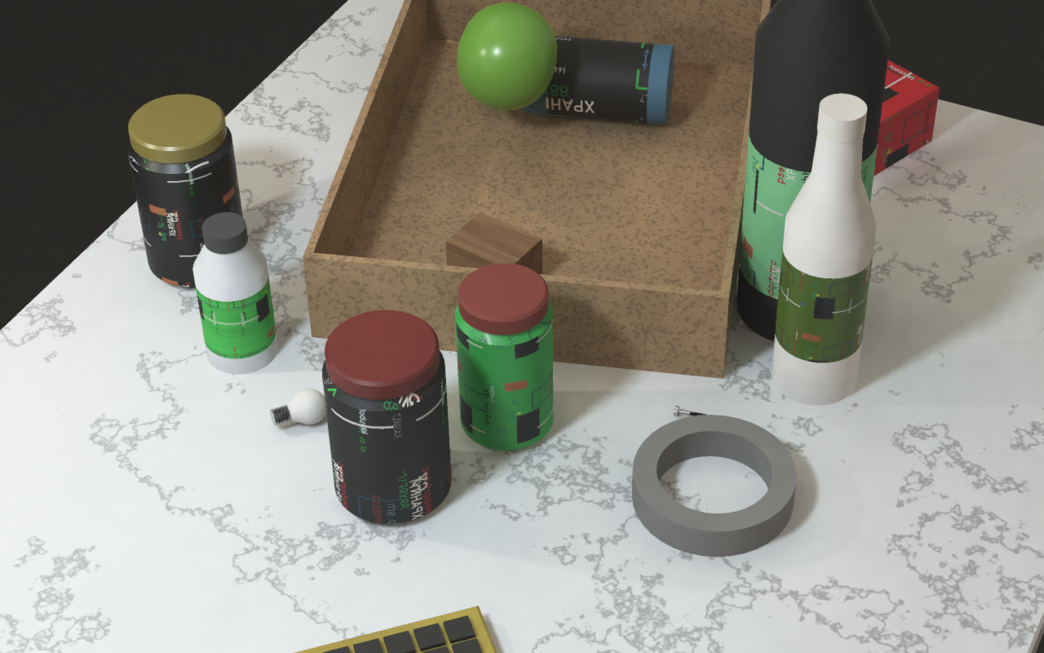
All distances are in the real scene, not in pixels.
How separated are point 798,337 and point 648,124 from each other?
344 mm

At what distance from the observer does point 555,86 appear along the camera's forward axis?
161.0 centimetres

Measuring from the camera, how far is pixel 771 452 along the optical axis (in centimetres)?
132.4

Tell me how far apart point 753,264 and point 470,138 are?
1.044 ft

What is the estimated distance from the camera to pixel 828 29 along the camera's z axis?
1280 mm

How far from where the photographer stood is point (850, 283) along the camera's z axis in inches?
52.08

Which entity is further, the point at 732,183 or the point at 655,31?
the point at 655,31

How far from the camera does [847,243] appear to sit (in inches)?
51.20

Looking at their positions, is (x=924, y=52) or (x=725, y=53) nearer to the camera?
(x=725, y=53)

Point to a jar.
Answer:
[180,179]

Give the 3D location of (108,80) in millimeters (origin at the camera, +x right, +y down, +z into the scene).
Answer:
(-624, -372, 3020)

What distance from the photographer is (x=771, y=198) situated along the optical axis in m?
1.37

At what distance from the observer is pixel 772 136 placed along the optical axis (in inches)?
52.55

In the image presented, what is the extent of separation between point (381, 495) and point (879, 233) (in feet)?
1.56

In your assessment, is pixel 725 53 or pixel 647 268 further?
pixel 725 53

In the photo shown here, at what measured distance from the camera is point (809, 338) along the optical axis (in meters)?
1.35

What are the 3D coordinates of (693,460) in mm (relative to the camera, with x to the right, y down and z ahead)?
(116, 91, 1354)

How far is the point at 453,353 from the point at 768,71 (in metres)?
0.31
